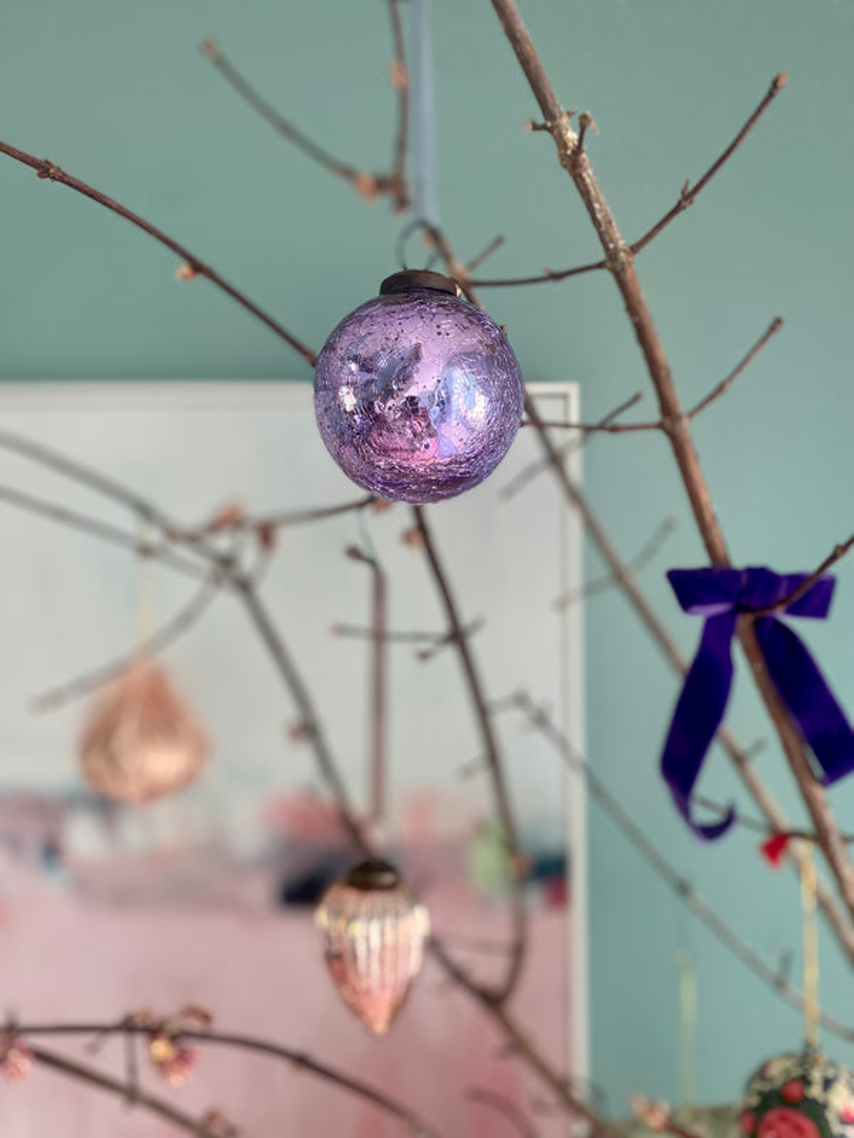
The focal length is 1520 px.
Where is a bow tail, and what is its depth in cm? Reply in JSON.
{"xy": [699, 720], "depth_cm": 61.1}
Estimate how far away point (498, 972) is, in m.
0.81
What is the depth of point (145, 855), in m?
0.82
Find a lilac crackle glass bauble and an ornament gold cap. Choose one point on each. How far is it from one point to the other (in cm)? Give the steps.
Lilac crackle glass bauble: pixel (417, 391), depth ≈ 48.8 cm
Ornament gold cap: pixel (419, 282), depth ≈ 51.3 cm
Offset in the image plane ≈ 4.0 cm
Depth offset = 51.3 − 48.8 = 2.5 cm
Distance = √(offset in the image plane² + depth offset²) = √(4.0² + 2.5²) = 4.7 cm
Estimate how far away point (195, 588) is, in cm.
81.9
